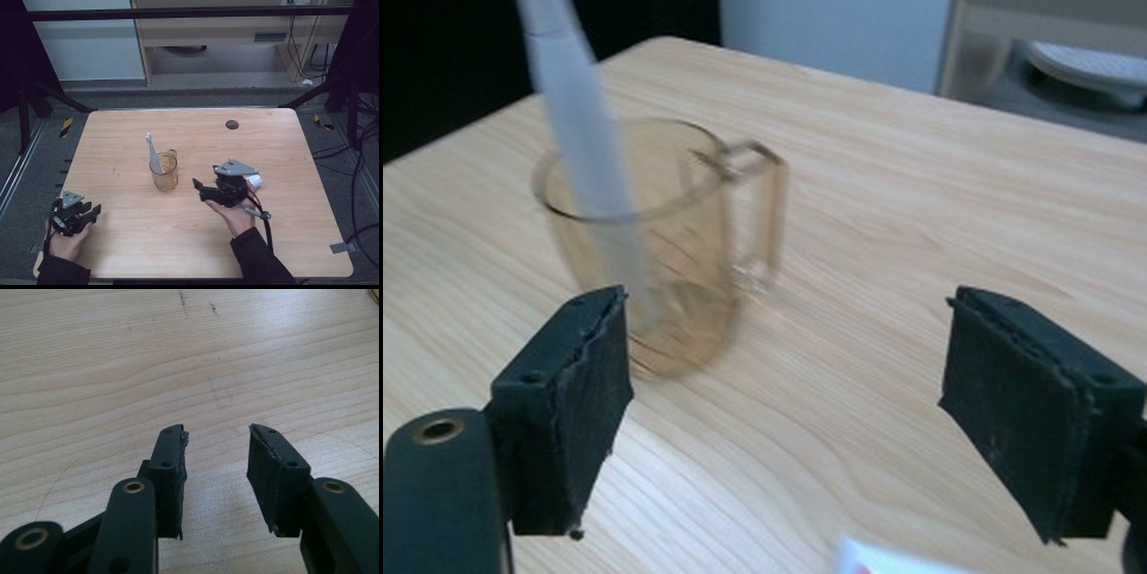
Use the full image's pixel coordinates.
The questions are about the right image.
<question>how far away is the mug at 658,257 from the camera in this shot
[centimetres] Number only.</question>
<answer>20.4</answer>
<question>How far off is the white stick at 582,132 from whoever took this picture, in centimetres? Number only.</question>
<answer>19.8</answer>
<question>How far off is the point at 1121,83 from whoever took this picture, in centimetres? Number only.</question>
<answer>159.7</answer>
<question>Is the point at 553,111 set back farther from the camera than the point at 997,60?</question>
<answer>No.</answer>
